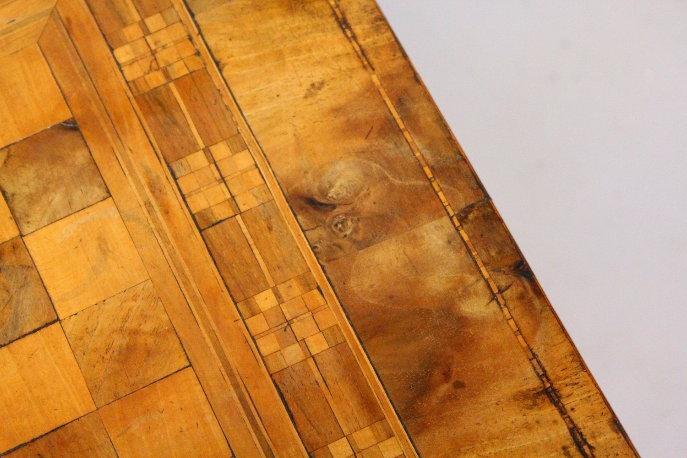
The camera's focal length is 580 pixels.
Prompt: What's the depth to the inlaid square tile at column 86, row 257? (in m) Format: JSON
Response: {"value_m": 0.239}

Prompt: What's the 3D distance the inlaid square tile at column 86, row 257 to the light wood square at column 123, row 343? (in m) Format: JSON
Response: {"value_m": 0.039}

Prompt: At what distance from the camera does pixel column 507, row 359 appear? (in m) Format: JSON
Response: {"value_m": 0.235}

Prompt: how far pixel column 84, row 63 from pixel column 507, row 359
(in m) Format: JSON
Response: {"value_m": 0.218}

